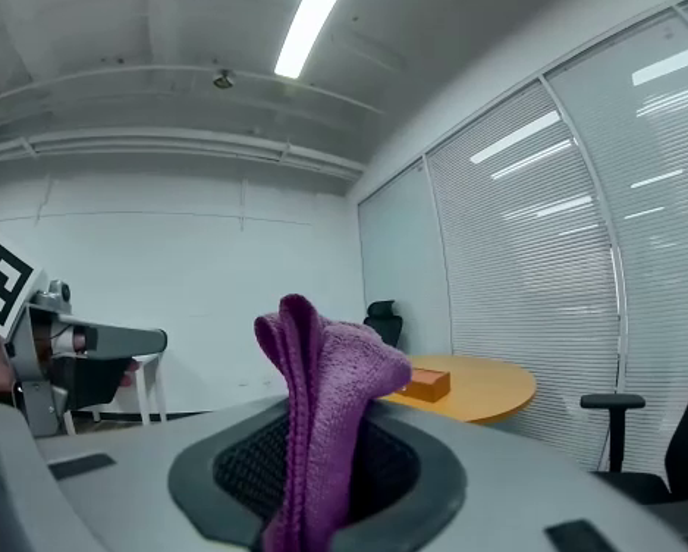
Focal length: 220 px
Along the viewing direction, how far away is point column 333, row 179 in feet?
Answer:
10.1 feet
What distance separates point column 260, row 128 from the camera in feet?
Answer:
7.7 feet
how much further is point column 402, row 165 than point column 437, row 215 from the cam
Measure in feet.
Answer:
1.1 feet
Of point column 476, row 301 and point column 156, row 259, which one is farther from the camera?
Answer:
point column 156, row 259
